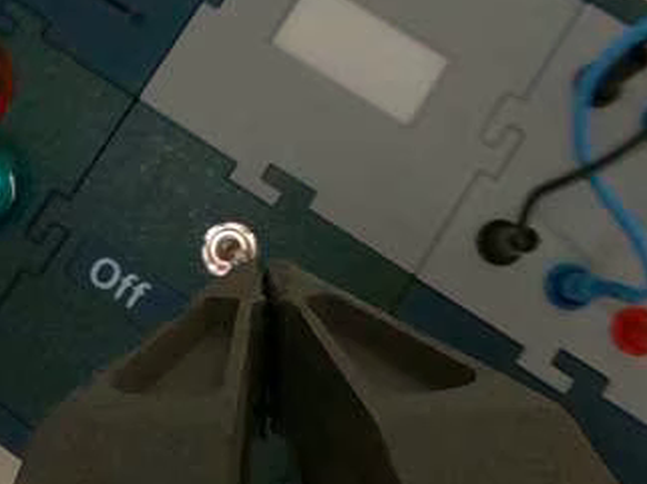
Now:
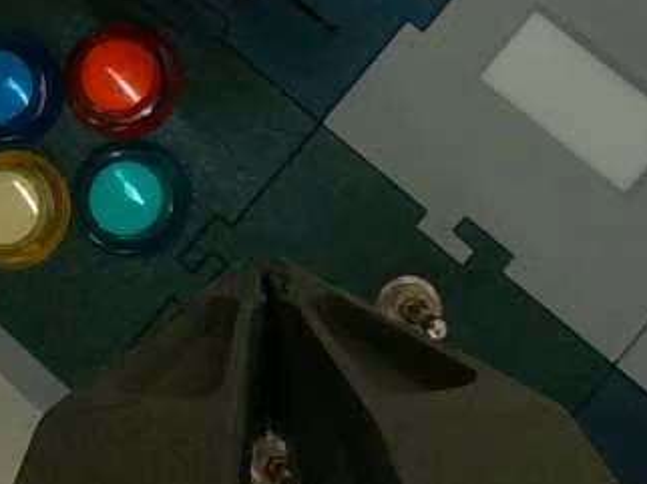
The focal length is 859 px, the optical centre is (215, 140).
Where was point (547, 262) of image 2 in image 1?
[345, 193]
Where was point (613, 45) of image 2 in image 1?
[381, 0]
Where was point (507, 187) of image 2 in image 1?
[304, 134]
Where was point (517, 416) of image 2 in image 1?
on the gripper
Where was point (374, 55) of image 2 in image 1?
[178, 34]
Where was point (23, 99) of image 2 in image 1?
out of view
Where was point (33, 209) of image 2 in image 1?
out of view
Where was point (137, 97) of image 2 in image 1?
out of view
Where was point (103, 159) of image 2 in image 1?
out of view
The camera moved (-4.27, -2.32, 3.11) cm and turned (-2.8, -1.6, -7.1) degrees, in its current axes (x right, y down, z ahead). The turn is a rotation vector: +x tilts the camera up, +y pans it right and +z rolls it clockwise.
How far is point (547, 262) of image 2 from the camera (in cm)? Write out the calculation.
In image 1: (345, 193)
Lens distortion: small
Corrected for the turn = (345, 193) rotated by (2.8, 1.6, 7.1) degrees = (364, 168)
Parallax in x = 364 - 547 = -183 px
Pixels from centre = 364 - 215 = 149 px
Depth = (focal length · move right - pixels from centre · move ahead) / parallax = (859 · (-4.27) - 149 · 3.11) / (-183) = (-3667.93 - 463.39) / (-183) = -4131.32 / (-183) = 22.6 cm
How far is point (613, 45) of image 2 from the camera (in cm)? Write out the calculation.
In image 1: (381, 0)
Lens distortion: small
Corrected for the turn = (381, 0) rotated by (2.8, 1.6, 7.1) degrees = (426, -21)
Parallax in x = 426 - 613 = -187 px
Pixels from centre = 426 - 215 = 211 px
Depth = (focal length · move right - pixels from centre · move ahead) / parallax = (859 · (-4.27) - 211 · 3.11) / (-187) = (-3667.93 - 656.21) / (-187) = -4324.14 / (-187) = 23.1 cm
